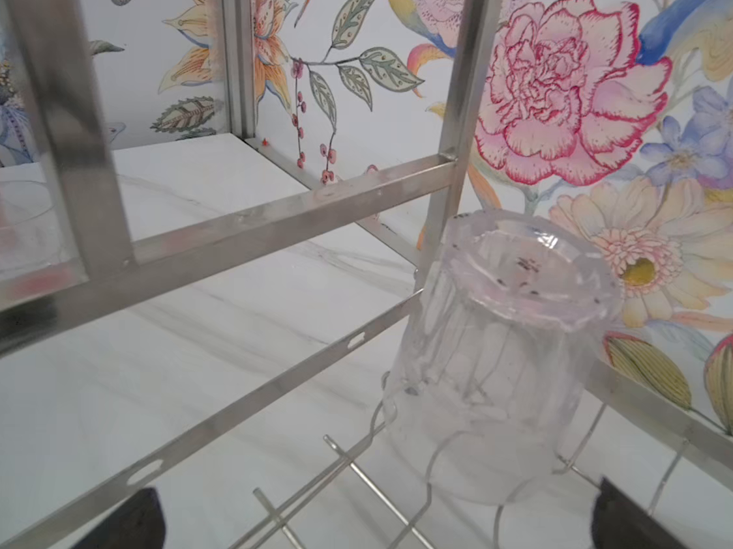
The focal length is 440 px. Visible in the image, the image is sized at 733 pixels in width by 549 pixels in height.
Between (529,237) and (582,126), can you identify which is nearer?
(529,237)

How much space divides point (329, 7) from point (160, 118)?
28.5 cm

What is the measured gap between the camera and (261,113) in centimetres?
63.7

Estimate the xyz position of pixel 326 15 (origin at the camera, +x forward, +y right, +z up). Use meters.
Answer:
(0.481, -0.045, 0.270)

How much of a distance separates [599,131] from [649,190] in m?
0.052

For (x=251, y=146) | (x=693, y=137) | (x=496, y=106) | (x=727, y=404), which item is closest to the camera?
(x=693, y=137)

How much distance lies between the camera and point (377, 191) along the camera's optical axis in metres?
0.178

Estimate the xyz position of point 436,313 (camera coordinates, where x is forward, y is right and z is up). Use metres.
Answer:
(0.176, 0.028, -0.014)

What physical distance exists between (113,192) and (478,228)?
12.9 centimetres

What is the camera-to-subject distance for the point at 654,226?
30.0cm

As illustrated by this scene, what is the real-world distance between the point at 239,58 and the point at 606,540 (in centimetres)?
65.3

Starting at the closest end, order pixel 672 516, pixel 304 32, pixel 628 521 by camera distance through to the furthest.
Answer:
pixel 628 521 < pixel 672 516 < pixel 304 32

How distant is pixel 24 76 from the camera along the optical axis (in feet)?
0.287

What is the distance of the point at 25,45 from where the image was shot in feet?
0.279

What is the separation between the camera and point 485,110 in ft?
1.222

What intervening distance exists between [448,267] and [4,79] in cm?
57.4

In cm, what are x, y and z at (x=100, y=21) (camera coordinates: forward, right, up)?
(51.2, -31.2, 27.8)

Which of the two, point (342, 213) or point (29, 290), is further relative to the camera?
point (342, 213)

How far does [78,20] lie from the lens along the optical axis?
87mm

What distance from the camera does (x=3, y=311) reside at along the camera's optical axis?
10.3cm

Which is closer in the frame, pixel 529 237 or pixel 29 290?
pixel 29 290

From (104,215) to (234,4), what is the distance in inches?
22.47

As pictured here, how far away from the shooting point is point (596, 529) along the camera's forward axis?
9.6 cm
